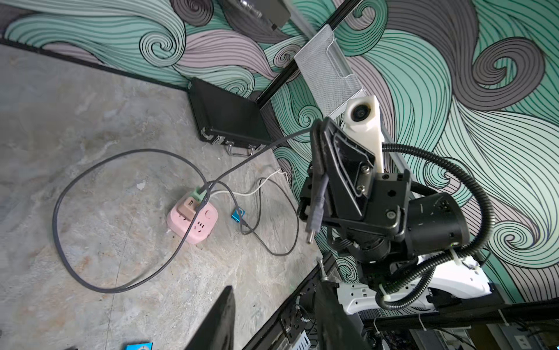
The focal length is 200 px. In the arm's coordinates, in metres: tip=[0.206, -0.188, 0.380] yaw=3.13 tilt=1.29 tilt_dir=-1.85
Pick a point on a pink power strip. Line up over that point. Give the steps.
Pink power strip: pixel (177, 222)
Spot straight below the gripper: (114, 339)
Gap right in the image ≈ 0.029 m
Gap up in the image ≈ 0.189 m
Image right, in the arm's axes = (cos(yaw), sin(yaw)) = (cos(3.13), sin(3.13)) = (-1.000, 0.012)
Image up, in the arm's axes = (-sin(yaw), cos(yaw)) = (-0.012, -1.000)
Move = gap right · image right + gap up · image up = 0.029 · (-1.000, 0.012) + 0.189 · (-0.012, -1.000) = (-0.031, -0.189) m
Target = tip + move = (0.206, -0.188) + (-0.031, -0.189) = (0.175, -0.377) m
Length of the move = √((-0.031)² + (-0.189)²) = 0.192 m
Already lined up (within 0.02 m)? 0.192 ≥ 0.02, so no
